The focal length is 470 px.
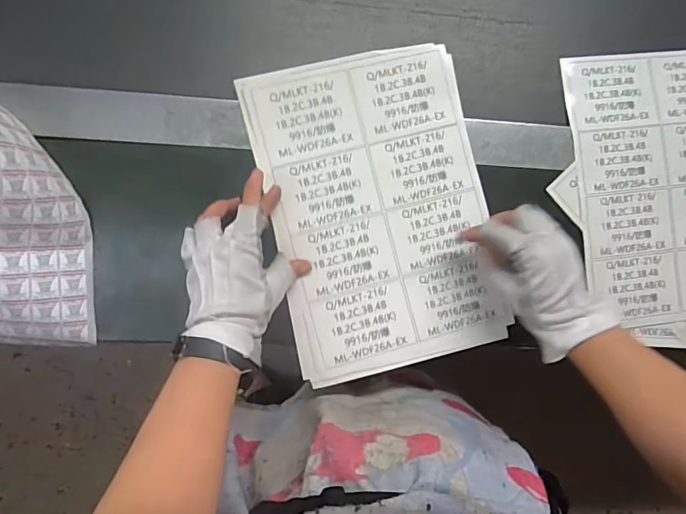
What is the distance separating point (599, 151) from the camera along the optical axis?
49.5cm

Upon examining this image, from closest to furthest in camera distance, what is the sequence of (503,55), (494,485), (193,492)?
(193,492) → (494,485) → (503,55)

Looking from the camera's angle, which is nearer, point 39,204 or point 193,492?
point 193,492

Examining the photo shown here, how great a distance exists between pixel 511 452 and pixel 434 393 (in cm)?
12.8

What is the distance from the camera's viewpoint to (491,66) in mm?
488

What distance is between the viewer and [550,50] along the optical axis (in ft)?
1.64

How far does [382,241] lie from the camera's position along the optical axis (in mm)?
474

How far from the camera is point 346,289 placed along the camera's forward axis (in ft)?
1.55

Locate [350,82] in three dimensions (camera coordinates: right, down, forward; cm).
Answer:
(0.8, -17.5, 46.5)

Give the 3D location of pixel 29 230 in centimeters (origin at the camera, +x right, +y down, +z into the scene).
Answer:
(-26.7, -2.3, 40.9)

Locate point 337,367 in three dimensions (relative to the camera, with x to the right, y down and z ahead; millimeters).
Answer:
(-5, 111, 473)

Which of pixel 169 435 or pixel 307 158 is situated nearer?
pixel 169 435

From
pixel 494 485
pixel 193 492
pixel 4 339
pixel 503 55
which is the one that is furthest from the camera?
pixel 503 55

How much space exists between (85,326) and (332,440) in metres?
0.25

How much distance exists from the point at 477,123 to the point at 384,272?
0.18 m

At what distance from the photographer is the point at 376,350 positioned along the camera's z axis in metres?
0.48

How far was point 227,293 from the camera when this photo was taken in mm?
391

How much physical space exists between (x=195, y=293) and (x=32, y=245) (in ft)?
0.49

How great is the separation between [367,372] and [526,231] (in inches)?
8.23

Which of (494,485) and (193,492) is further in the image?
(494,485)

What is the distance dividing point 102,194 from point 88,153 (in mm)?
40

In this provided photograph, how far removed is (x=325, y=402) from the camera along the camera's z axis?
0.47 metres

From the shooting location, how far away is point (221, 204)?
43.9 cm
